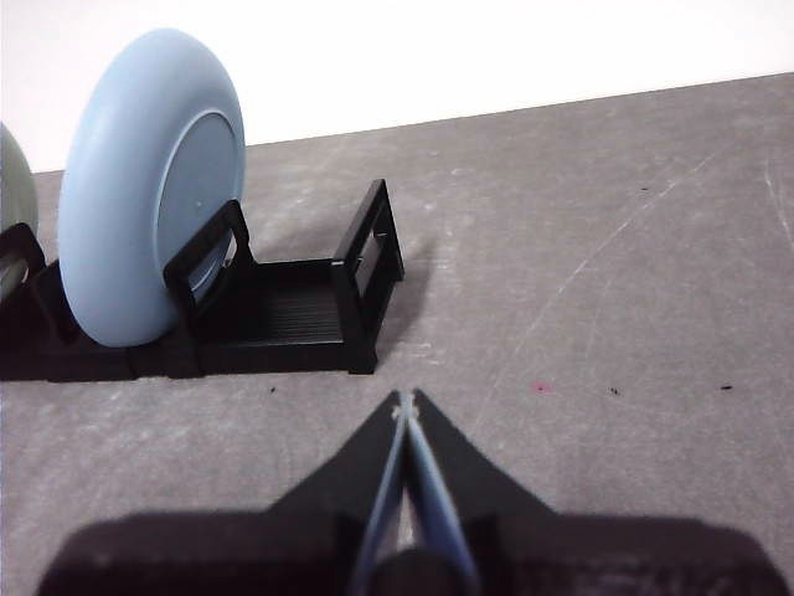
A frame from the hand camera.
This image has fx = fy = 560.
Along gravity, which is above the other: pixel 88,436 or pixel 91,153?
The one that's higher is pixel 91,153.
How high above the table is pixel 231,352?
Measured up from the table, pixel 231,352 is at 0.6 in.
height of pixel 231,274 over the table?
Relative to the table, the height of pixel 231,274 is 1.1 in.
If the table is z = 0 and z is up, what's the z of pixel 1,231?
Relative to the table, the height of pixel 1,231 is 3.1 in.
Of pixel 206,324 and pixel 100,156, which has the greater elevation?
The one that's higher is pixel 100,156.
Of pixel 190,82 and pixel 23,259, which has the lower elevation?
Of pixel 190,82 and pixel 23,259, pixel 23,259 is lower.
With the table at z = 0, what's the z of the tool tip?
The tool tip's height over the table is 4.9 in.
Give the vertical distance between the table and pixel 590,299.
Relative to the table, the height of pixel 590,299 is 0.0 in.
